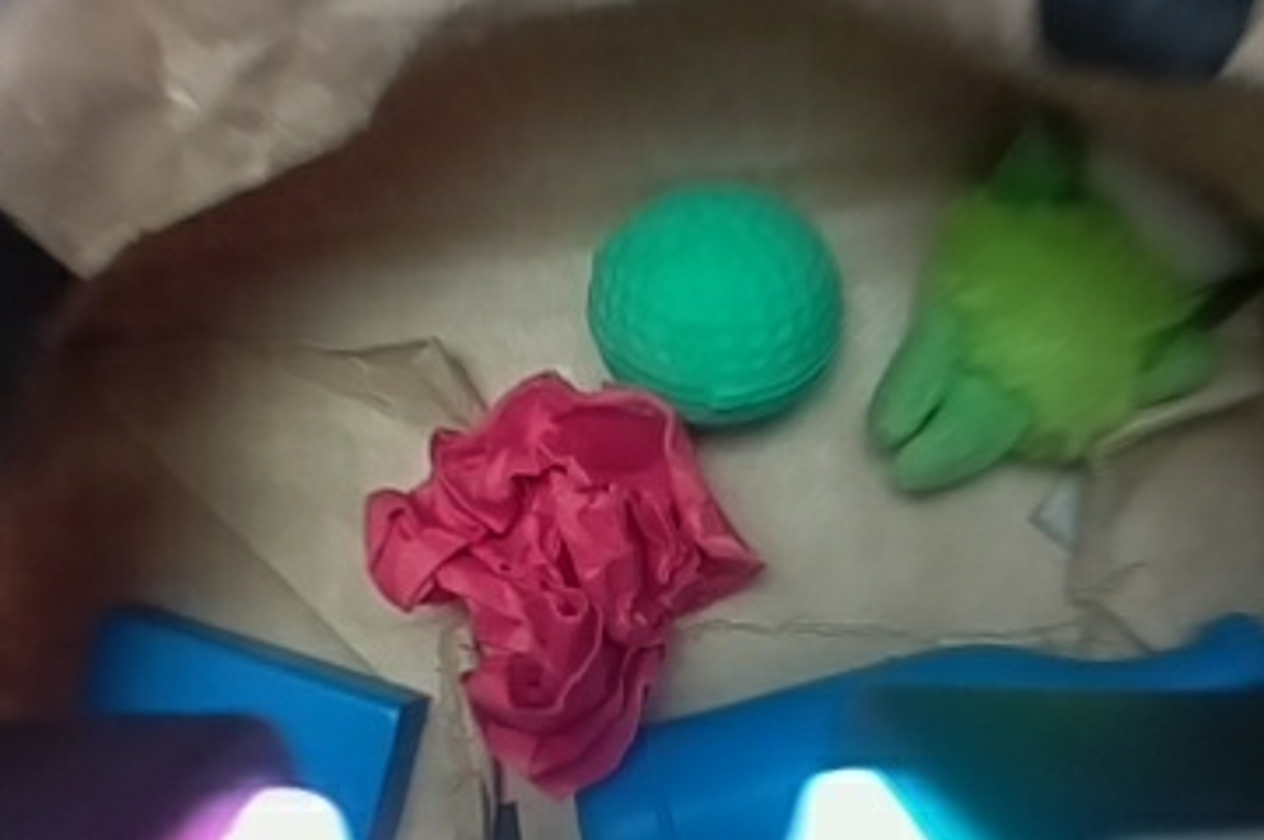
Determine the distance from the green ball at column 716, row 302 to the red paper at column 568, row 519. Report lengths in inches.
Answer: A straight line from the green ball at column 716, row 302 to the red paper at column 568, row 519 would be 1.6 inches long.
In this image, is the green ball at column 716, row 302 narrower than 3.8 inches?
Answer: yes
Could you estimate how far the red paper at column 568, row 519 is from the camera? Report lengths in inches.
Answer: The range from the camera to the red paper at column 568, row 519 is 6.8 inches.
